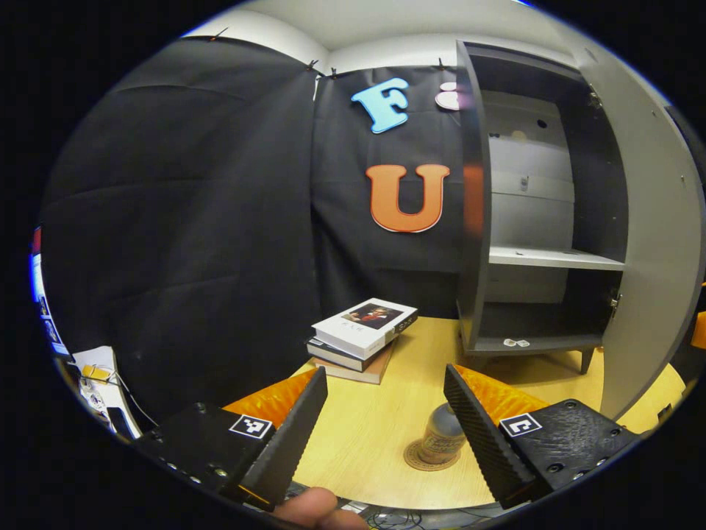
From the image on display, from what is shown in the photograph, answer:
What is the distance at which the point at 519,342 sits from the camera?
359mm

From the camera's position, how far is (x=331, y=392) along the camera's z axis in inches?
17.13

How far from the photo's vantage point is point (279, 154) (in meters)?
0.768

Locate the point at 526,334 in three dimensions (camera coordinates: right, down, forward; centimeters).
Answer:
(36.7, 17.4, 38.3)

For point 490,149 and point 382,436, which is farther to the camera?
point 490,149

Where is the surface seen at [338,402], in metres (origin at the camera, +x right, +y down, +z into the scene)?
(-0.042, 0.314, 0.403)

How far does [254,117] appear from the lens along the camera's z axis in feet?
2.118

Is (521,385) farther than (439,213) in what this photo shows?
No

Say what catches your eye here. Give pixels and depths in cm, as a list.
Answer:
- table (378, 434): 31.0 cm

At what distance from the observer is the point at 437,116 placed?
742 mm

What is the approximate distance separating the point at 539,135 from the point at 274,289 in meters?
1.092

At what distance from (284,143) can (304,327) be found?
2.777 ft

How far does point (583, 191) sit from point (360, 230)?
2.606 ft

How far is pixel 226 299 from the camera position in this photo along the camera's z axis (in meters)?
0.697

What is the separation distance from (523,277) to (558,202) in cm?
28.9

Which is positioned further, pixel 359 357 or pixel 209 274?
pixel 209 274

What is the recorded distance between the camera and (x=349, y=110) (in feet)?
2.827

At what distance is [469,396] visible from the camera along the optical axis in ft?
0.296
